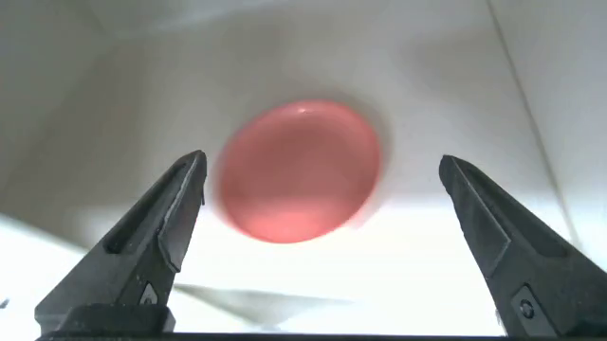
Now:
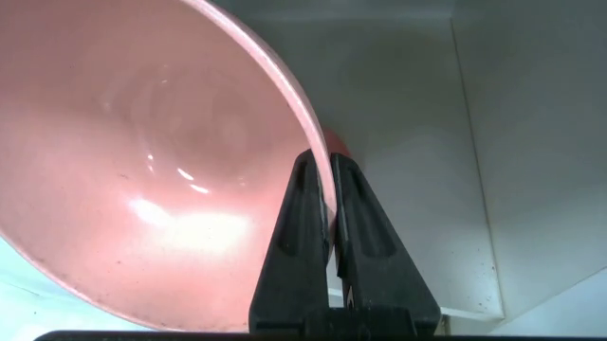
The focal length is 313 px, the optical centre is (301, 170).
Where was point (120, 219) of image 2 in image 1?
hidden
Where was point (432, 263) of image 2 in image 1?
hidden
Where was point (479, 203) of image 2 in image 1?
[540, 162]
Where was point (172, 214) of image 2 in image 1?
hidden
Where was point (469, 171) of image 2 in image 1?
[521, 127]
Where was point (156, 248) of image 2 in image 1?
hidden
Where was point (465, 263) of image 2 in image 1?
hidden
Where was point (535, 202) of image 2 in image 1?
out of view
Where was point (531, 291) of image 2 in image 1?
out of view
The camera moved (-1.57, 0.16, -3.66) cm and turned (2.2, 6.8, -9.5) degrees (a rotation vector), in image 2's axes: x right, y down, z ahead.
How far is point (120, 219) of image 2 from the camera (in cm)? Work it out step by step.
Same point in image 1: hidden, so can't triangulate
Depth ≈ 16.4 cm
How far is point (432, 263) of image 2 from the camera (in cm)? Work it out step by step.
Same point in image 1: hidden, so can't triangulate
Depth ≈ 30.7 cm
